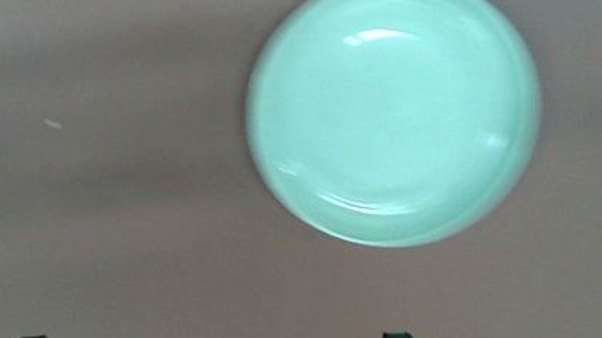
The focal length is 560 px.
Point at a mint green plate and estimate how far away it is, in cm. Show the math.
Location: (393, 111)
Opposite edges: (247, 110), (538, 110)
Size in the image = 538 − 247 = 291 px
Actual size ≈ 20.4 cm
Distance = focal length × actual size / size in the image = 560 × 20.4 / 291 = 39.3 cm
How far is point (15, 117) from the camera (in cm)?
44.5
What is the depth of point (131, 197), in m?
0.46
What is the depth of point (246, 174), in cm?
44.5
